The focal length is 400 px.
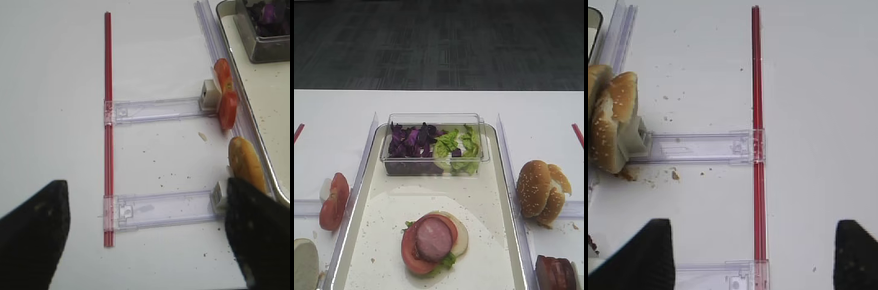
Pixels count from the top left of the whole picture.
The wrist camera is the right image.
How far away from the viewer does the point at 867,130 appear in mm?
410

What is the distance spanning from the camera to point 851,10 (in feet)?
1.713

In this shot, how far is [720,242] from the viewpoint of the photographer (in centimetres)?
35.1

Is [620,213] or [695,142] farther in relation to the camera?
[695,142]

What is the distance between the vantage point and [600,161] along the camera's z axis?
0.353 metres

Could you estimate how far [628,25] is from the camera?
1.715ft

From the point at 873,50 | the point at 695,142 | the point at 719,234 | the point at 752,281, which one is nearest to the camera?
the point at 752,281

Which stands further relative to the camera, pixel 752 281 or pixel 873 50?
pixel 873 50

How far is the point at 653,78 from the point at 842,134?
0.221m

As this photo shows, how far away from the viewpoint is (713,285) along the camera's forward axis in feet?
1.083

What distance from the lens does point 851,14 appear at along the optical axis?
51.8 centimetres

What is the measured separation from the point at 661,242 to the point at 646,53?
1.370ft

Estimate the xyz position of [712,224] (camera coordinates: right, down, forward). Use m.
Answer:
(-0.018, 0.070, 0.361)

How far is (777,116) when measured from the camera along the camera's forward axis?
1.402ft

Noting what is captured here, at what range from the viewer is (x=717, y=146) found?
410 millimetres

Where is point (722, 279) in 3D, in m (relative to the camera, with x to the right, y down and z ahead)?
(-0.009, 0.109, 0.332)

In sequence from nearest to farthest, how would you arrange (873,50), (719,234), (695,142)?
(719,234) < (695,142) < (873,50)

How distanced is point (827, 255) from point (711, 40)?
0.969 feet

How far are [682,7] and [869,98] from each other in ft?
0.905

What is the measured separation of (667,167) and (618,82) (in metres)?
0.094

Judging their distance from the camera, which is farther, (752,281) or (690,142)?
(690,142)

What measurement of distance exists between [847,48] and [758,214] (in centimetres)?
24.3

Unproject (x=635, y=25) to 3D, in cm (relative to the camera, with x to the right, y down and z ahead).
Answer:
(-12.4, -15.2, 52.4)
